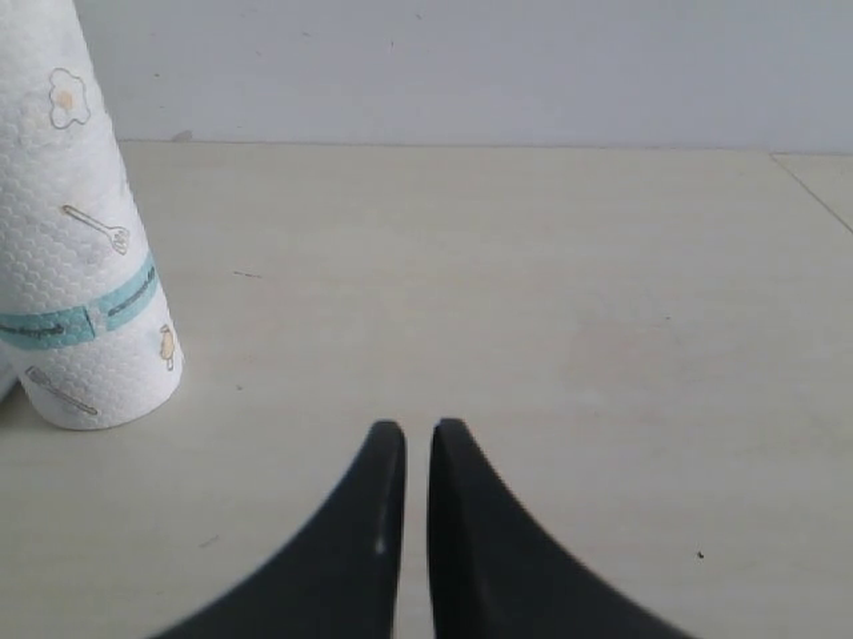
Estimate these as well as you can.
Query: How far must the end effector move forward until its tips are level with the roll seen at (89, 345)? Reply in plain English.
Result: Still 19.4 centimetres.
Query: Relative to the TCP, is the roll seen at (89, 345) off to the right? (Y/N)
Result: N
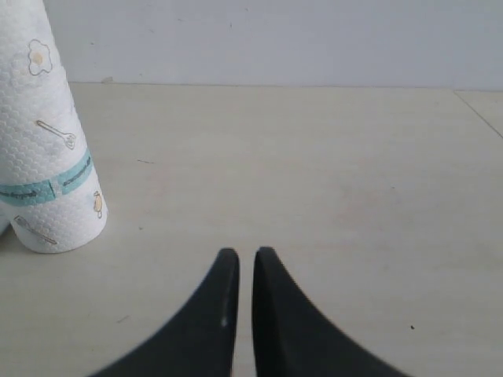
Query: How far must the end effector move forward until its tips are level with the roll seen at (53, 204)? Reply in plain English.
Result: Still 19.4 centimetres.
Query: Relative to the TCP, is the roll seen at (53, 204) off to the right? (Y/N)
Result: N
